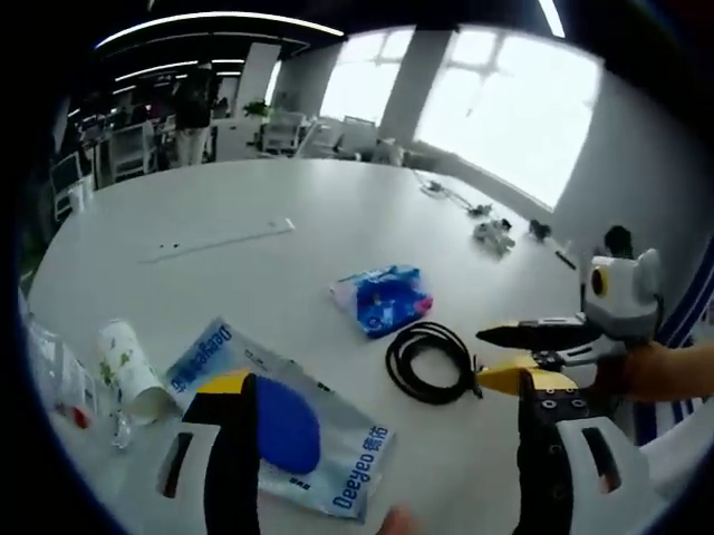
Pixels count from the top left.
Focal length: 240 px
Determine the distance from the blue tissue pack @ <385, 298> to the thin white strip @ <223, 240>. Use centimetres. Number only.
29.6

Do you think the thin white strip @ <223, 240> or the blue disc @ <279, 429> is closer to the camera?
blue disc

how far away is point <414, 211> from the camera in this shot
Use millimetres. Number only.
719

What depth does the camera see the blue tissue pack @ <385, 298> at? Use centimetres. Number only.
33.2

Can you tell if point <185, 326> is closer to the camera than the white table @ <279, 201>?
Yep

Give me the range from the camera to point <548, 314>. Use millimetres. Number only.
465

